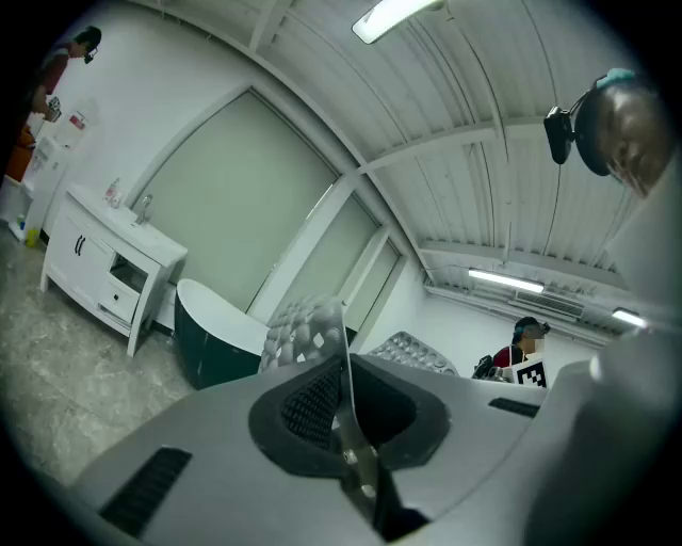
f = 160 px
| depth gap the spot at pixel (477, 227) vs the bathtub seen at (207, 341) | 105 centimeters |
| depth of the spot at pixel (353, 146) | 158 centimeters |
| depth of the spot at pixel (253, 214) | 149 centimeters |
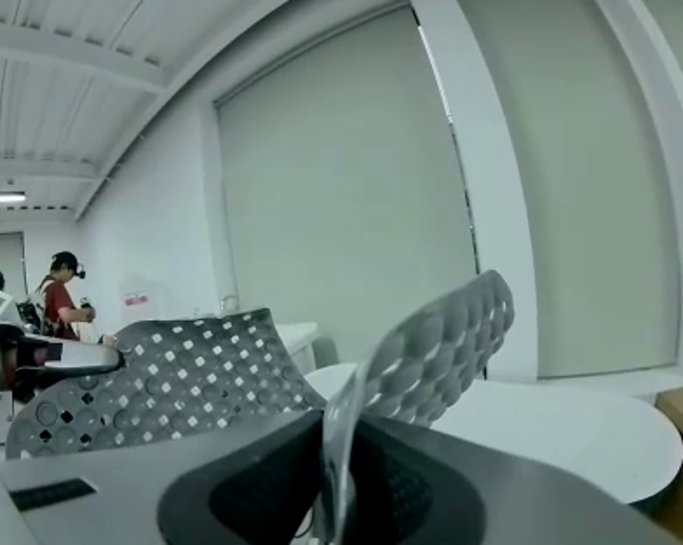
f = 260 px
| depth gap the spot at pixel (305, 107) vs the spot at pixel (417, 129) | 26 centimeters |
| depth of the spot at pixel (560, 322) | 99 centimeters |
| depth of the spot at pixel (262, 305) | 173 centimeters |
